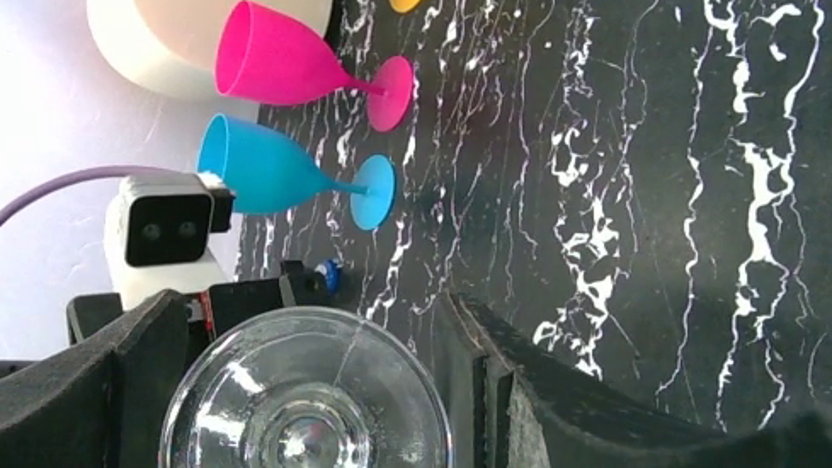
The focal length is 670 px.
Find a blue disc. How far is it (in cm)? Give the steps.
Position in the image: (371, 206)
Opposite edges: (367, 228), (381, 155)
Size in pixels = √((381 − 367)² + (228 − 155)²) = 74 px
True size ≈ 7.3 cm
Depth = focal length × true size ÷ size in pixels = 670 × 7.3 ÷ 74 = 66.1 cm
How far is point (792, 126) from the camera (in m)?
0.332
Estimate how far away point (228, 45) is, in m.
0.609
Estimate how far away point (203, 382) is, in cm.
12.8
